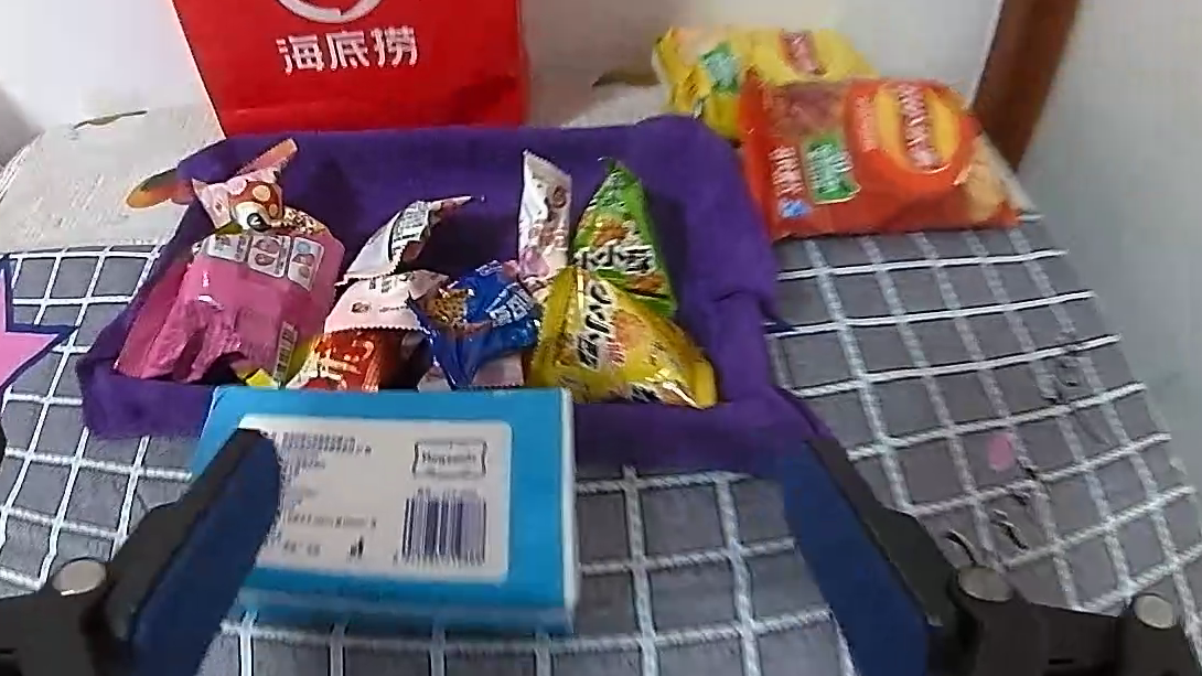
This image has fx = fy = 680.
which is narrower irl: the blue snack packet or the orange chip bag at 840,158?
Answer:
blue snack packet
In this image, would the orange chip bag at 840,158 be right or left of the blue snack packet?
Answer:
right
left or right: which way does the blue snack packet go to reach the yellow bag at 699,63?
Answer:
right
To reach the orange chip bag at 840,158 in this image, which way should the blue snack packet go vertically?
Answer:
up
